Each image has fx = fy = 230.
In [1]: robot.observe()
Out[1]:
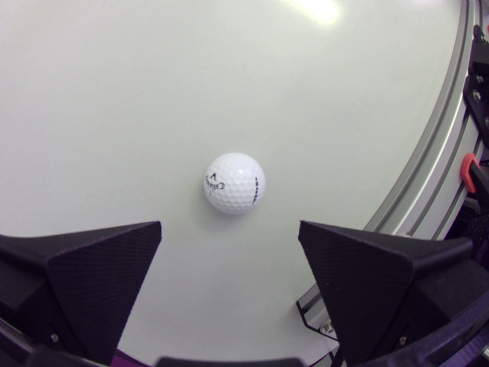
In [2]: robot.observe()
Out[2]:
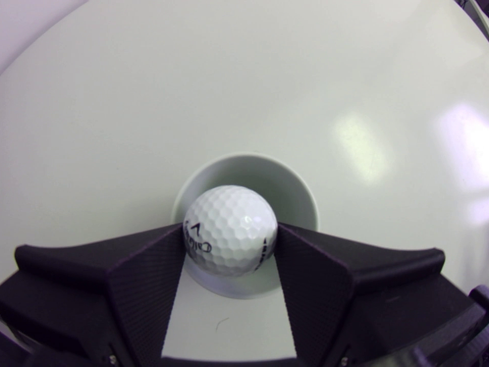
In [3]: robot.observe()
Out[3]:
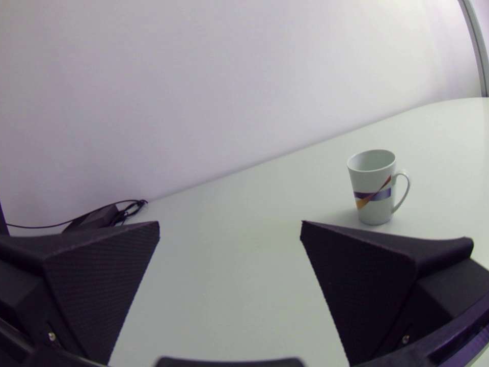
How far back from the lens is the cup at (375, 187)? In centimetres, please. 29.1 cm
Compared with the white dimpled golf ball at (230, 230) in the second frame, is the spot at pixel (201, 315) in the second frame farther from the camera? Yep
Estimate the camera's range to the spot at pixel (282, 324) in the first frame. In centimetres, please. 21.5 cm
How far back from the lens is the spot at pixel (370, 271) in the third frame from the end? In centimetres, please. 6.0 cm
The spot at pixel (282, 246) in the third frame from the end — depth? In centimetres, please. 19.8 cm
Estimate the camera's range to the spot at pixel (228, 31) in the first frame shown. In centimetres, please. 16.4 cm
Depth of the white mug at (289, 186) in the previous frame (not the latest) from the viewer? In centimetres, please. 15.8 cm
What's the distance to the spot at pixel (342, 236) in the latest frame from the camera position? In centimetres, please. 7.8 cm
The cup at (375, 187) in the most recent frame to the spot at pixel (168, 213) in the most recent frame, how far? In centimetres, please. 56.6 cm
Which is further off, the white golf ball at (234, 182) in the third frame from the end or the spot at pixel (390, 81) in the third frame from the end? The spot at pixel (390, 81) in the third frame from the end
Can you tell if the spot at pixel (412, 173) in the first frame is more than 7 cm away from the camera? Yep
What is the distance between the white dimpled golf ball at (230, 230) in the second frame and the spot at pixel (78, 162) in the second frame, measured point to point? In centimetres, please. 22.1 cm
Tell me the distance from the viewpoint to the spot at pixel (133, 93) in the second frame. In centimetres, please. 23.2 cm
